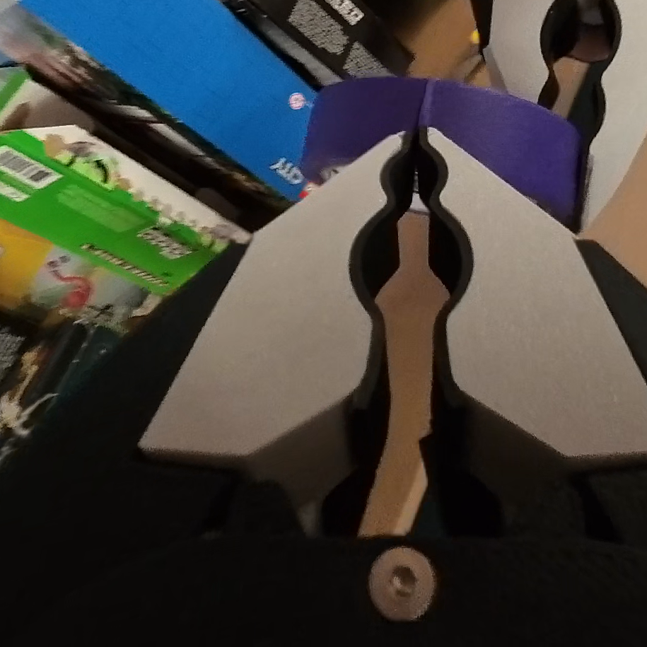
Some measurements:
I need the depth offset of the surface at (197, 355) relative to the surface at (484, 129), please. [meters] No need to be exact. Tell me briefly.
Something like -0.06 meters.
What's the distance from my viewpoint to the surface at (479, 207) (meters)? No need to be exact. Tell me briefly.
I'd say 0.10 meters.
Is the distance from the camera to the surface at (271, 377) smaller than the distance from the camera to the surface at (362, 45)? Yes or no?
yes
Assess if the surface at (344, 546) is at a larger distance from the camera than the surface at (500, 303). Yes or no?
no
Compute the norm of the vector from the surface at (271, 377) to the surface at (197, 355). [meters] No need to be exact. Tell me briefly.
About 0.01 meters apart.
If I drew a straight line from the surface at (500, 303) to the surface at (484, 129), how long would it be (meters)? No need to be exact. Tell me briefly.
approx 0.08 meters
